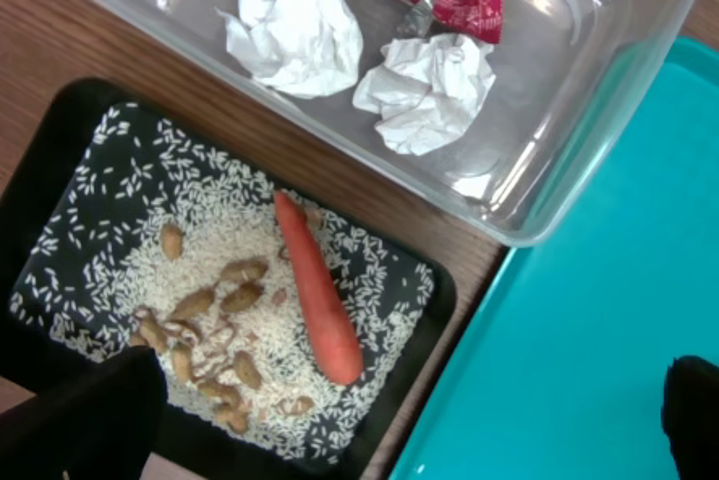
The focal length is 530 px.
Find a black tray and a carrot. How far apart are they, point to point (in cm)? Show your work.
Black tray: at (2, 344), depth ≈ 34.3 cm
Carrot: at (334, 336), depth ≈ 32.8 cm
Difference across the image ≈ 22.2 cm
Depth difference = 34.3 - 32.8 = 1.5 cm
Distance = sqrt(difference across the image^2 + depth difference^2) = sqrt(22.2^2 + 1.5^2) = 22.3 cm
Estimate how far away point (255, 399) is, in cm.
35.2
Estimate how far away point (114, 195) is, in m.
0.344
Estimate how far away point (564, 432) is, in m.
0.368
